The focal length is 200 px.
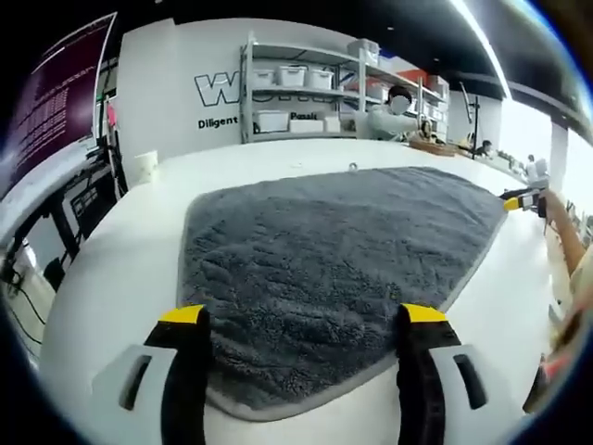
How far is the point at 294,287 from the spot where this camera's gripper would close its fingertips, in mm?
22

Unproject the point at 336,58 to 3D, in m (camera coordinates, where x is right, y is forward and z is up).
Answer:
(0.499, 1.956, 2.238)

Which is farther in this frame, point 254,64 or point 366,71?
point 366,71

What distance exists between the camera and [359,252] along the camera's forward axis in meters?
0.18

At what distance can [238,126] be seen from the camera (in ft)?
7.53

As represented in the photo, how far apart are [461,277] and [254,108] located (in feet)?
9.08

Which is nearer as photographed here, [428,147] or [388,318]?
[388,318]

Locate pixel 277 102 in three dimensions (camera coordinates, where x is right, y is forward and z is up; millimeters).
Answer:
(-319, 2367, 1679)

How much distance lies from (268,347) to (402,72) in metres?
5.01

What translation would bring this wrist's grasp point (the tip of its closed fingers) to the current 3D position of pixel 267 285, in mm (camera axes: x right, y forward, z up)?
(-24, 24, 1)

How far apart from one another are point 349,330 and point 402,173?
43.9 cm

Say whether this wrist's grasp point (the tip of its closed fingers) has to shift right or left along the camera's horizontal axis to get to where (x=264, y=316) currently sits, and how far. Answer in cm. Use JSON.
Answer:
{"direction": "left", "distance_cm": 2.2}

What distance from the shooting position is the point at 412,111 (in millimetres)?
2790

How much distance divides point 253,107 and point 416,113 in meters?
2.94

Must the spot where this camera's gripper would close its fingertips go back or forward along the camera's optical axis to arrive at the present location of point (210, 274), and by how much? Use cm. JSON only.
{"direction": "forward", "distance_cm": 3.0}

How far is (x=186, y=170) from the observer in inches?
20.05

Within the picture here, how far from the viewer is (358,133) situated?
1.58 metres

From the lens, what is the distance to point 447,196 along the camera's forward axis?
0.32 meters

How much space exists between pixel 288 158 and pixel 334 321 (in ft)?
1.72

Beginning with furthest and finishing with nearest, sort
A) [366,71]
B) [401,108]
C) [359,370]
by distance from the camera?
[366,71], [401,108], [359,370]

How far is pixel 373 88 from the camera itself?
243.4 cm

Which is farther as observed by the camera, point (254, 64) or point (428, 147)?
point (254, 64)

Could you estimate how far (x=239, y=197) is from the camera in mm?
286

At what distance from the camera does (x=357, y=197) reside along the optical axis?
0.964 ft

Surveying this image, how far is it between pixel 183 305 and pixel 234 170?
39.0 centimetres

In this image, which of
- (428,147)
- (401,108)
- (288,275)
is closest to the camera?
(288,275)

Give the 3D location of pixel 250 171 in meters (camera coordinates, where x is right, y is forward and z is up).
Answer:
(-0.116, 0.437, 0.118)
